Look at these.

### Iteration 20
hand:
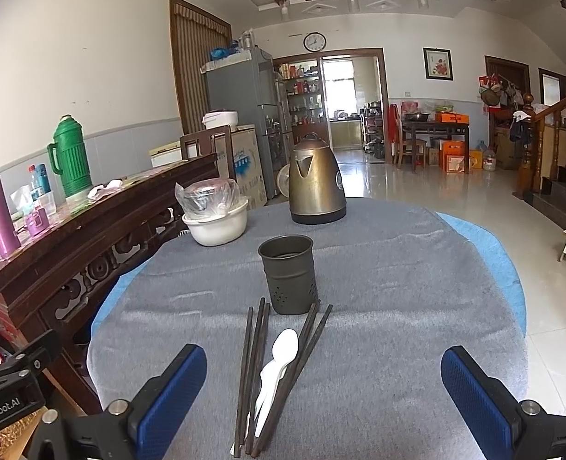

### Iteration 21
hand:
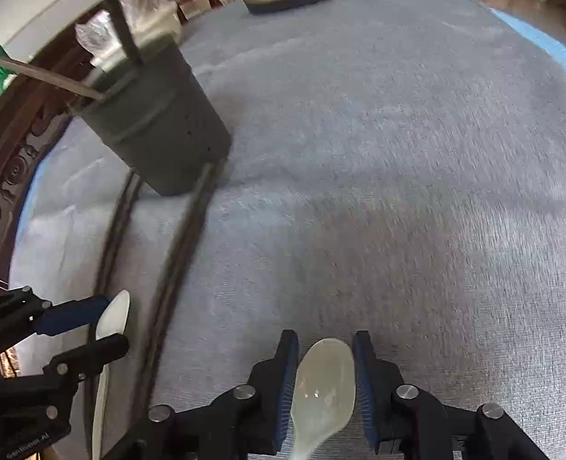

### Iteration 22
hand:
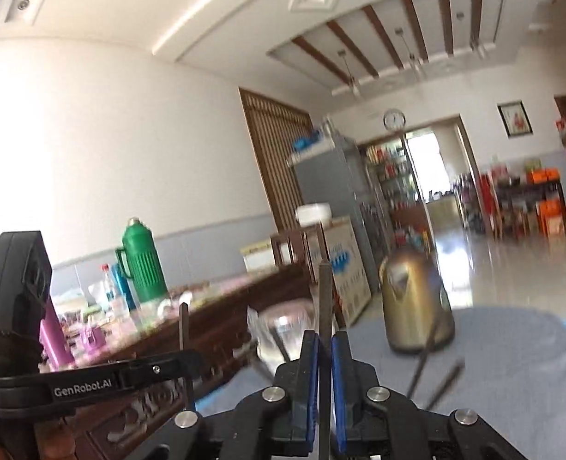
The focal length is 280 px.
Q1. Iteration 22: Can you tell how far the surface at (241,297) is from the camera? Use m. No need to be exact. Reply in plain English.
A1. Roughly 0.7 m from the viewpoint.

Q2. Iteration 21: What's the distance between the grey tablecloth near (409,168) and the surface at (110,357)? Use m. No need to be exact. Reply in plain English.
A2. Somewhere around 0.2 m.

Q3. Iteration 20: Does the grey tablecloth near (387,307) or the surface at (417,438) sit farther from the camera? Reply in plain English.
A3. That's the grey tablecloth near (387,307).

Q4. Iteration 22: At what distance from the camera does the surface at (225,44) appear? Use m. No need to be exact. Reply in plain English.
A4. About 2.0 m from the camera.

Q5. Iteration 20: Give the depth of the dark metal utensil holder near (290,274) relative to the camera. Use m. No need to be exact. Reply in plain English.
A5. It's roughly 0.4 m from the lens.

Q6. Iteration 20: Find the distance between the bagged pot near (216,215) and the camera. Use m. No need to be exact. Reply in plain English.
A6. Close to 0.6 m.

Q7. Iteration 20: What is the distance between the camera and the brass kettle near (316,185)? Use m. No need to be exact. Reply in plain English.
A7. The camera is 0.7 m from the brass kettle near (316,185).

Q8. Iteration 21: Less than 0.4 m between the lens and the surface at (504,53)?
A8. yes

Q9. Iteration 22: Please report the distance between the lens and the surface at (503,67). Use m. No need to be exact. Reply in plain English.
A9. Approximately 2.7 m.

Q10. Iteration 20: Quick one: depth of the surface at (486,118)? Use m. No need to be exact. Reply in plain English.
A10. The depth is 3.4 m.

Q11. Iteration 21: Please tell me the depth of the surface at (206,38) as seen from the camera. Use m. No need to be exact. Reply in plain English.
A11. The camera is 0.4 m from the surface at (206,38).

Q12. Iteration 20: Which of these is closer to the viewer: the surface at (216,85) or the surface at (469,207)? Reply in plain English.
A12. The surface at (469,207) is the nearer one.

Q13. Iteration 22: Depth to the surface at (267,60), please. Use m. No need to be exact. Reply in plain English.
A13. 2.5 m from the camera.

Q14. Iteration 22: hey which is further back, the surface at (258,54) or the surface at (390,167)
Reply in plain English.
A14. The surface at (390,167) is more distant.

